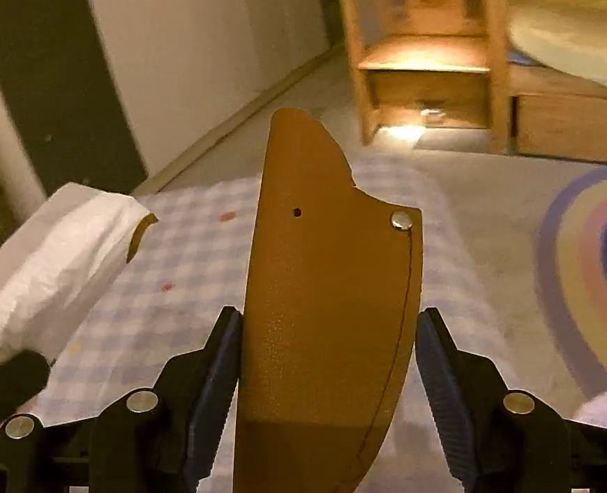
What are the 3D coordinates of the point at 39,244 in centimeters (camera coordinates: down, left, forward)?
(0.1, 10.5, 14.8)

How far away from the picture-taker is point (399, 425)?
0.677 ft

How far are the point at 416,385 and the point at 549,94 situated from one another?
1100mm

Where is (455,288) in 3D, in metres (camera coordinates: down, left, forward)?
(0.030, -0.105, 0.287)

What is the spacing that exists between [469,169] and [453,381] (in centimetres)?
118.5

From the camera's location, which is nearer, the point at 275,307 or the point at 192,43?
the point at 275,307

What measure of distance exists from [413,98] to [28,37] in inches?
47.52

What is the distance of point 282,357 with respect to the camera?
0.111 meters

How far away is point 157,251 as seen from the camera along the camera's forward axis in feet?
1.245

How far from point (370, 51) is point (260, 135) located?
1.795 feet

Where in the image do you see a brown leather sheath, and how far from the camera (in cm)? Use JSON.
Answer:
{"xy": [324, 332], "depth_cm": 11.4}

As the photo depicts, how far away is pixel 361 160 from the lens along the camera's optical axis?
17.31 inches

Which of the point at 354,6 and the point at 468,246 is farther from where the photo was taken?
the point at 354,6

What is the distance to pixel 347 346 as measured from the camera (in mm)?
113

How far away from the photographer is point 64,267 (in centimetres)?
14.4

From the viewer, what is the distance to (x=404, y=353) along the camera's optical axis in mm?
113

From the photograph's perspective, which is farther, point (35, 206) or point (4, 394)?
point (35, 206)

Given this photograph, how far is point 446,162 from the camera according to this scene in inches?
47.79
